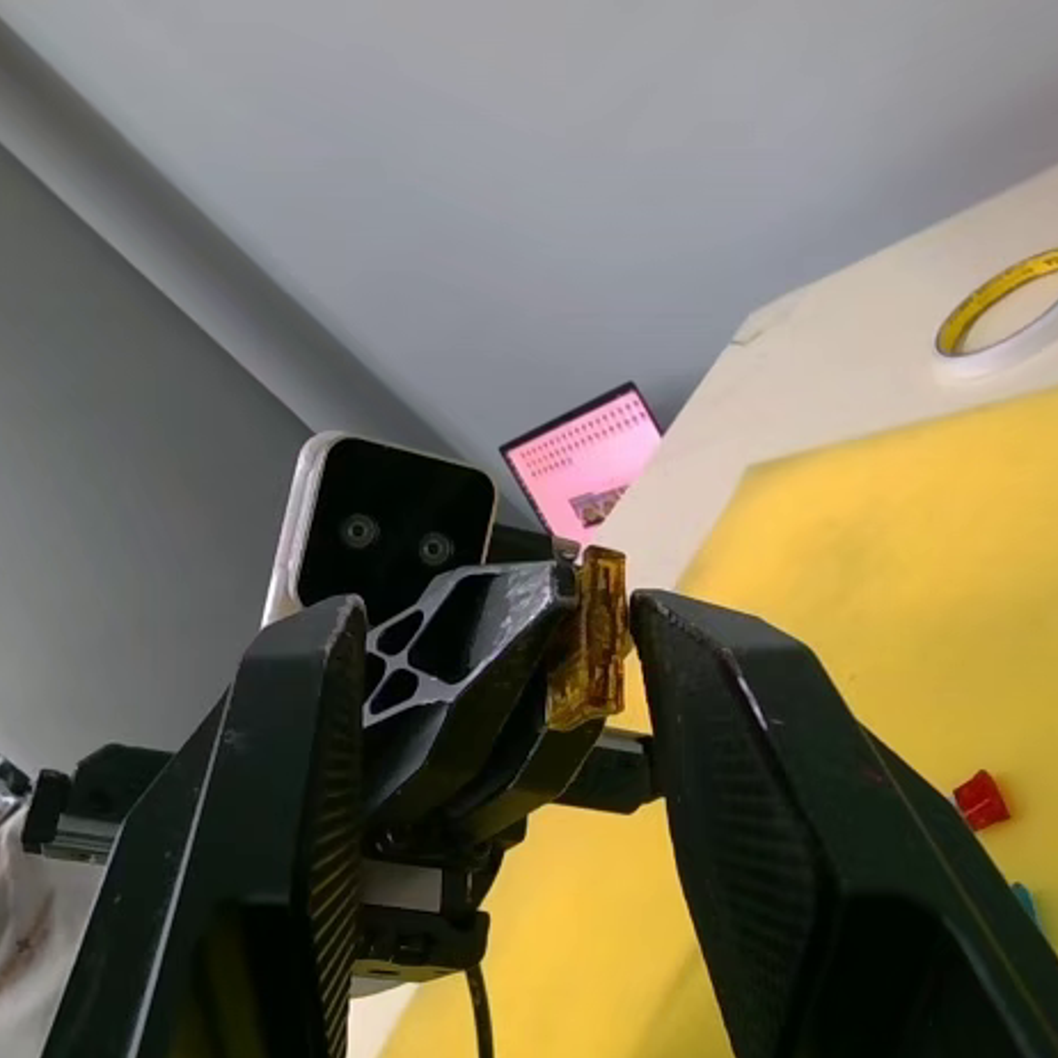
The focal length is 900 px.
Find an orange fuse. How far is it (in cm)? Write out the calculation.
Pixel: (601, 635)
Edges: (583, 722), (604, 547)
Size in pixels = sqrt((604 - 583)^2 + (722 - 547)^2) = 176 px
Real size ≈ 1.9 cm
Depth = focal length * real size / size in pixels = 900 * 1.9 / 176 = 9.7 cm
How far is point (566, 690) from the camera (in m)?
0.097
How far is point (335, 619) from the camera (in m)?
0.088
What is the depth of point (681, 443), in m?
0.677
